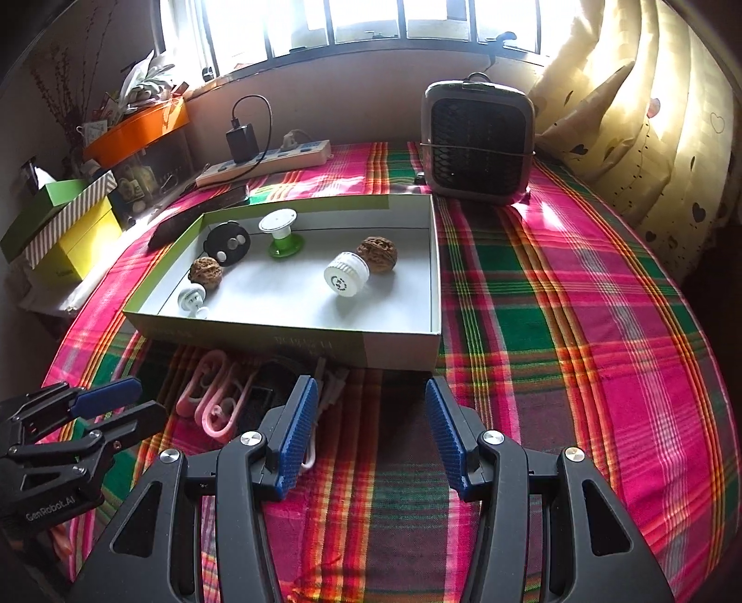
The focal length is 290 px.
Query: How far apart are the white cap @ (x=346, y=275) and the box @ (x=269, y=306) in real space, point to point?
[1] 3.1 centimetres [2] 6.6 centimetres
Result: 2
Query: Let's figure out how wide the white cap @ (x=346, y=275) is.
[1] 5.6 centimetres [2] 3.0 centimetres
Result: 2
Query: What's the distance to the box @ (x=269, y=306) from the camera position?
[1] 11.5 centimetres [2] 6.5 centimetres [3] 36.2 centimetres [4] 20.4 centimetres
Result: 4
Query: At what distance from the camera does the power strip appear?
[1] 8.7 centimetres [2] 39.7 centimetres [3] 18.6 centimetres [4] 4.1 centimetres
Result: 2
